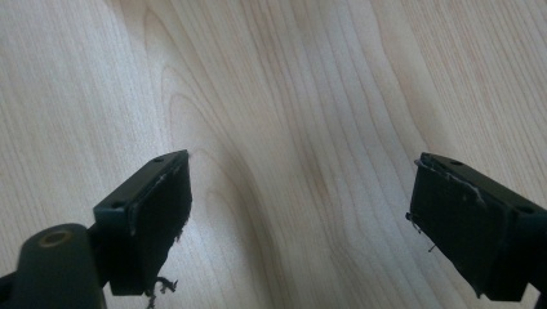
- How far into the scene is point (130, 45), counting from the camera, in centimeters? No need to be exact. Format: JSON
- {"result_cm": 14}
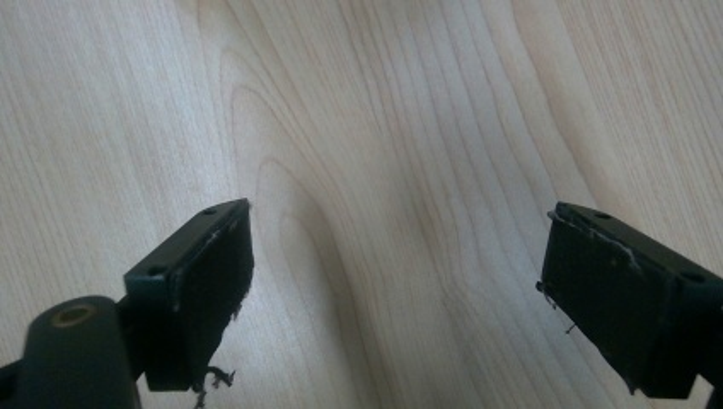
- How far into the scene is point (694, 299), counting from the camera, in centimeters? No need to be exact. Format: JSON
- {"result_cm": 6}
